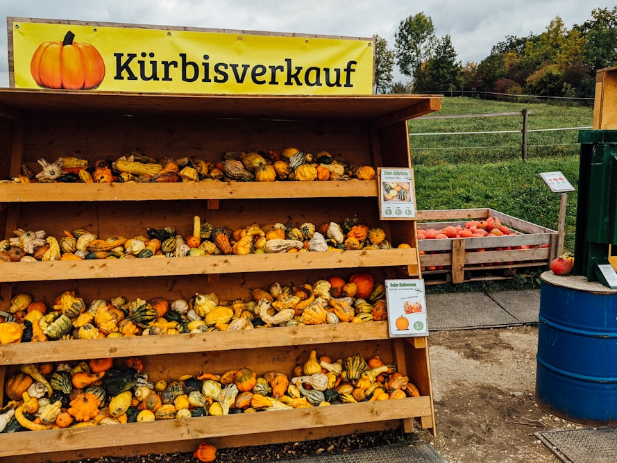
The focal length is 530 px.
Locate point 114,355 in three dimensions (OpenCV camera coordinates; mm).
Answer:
(-1264, 808, 3433)

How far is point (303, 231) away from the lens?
4.01 meters

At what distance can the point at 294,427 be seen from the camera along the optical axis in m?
3.55

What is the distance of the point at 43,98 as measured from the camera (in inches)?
126

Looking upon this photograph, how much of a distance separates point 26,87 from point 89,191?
28.7 inches

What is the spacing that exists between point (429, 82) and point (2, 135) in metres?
44.1

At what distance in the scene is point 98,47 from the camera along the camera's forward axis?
11.3 feet

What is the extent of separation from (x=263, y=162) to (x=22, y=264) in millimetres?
1730

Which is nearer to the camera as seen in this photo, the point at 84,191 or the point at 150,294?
the point at 84,191

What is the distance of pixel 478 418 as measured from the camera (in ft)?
14.1

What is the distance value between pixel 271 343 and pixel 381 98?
69.6 inches

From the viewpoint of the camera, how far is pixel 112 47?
3457mm

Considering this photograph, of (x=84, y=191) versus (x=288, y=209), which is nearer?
(x=84, y=191)

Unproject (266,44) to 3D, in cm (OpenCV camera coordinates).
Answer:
(-29, -130, 368)

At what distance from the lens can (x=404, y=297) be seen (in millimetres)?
3775

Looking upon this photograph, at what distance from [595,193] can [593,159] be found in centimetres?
27

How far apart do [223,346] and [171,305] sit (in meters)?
0.66

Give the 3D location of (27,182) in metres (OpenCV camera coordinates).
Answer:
(-1.85, -0.32, 3.47)

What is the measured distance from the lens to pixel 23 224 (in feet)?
12.7

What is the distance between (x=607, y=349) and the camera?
406cm

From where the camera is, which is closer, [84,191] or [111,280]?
[84,191]
